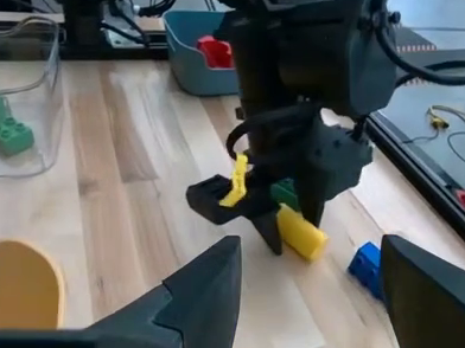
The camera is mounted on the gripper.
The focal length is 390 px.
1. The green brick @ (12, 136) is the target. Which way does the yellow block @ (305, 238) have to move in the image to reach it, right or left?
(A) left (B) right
A
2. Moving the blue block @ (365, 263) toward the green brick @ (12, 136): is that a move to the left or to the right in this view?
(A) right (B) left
B
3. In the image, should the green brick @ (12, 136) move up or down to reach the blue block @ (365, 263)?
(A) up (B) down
B
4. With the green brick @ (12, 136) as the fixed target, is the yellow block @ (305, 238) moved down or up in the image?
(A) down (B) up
B
